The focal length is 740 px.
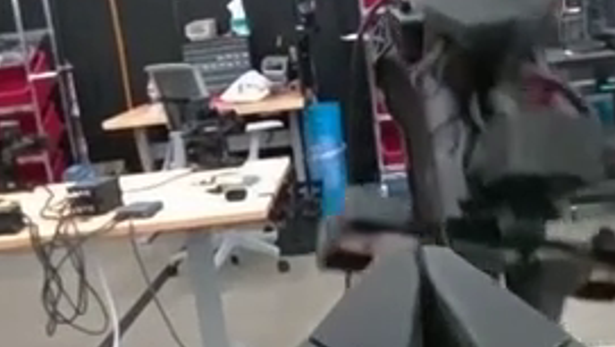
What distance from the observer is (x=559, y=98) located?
0.36 metres

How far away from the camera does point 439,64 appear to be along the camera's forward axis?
385mm

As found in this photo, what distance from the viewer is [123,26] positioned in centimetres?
510.5

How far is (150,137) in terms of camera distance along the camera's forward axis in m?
4.93

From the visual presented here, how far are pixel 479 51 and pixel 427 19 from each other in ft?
0.10

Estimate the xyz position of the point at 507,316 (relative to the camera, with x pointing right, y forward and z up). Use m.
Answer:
(0.022, 0.079, -0.015)

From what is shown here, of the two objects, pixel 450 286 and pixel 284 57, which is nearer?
pixel 450 286

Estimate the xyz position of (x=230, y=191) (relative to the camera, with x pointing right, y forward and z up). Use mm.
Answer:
(-236, 2312, -55)

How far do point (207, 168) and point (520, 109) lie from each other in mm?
2459

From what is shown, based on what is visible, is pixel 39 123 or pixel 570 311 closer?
pixel 570 311

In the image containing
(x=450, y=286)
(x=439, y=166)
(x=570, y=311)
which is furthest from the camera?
(x=570, y=311)

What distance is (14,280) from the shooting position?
13.912 ft

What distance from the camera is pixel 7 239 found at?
7.103ft

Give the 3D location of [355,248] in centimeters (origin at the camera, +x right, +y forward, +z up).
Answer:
(2.3, 35.1, -3.6)

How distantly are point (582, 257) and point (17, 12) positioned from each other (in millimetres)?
5163

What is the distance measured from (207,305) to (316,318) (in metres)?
0.75

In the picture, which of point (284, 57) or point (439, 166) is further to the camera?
point (284, 57)

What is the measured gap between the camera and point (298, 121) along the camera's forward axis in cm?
415.2

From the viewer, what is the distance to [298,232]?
2.41 meters

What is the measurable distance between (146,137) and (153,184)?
2.43 m

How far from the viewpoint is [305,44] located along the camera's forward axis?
14.978ft

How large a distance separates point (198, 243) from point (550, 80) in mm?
2252

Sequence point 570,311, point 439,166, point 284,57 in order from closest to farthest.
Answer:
point 439,166 → point 570,311 → point 284,57
